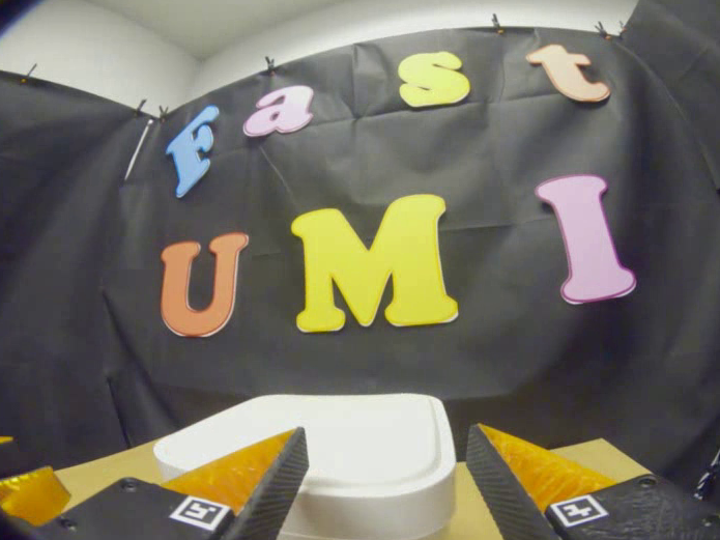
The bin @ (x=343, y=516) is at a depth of 12.1 cm.
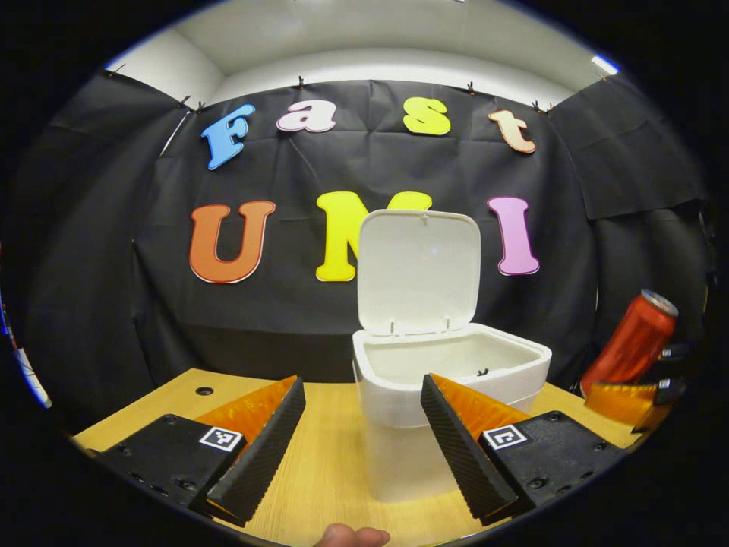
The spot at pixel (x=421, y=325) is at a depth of 32.6 cm.
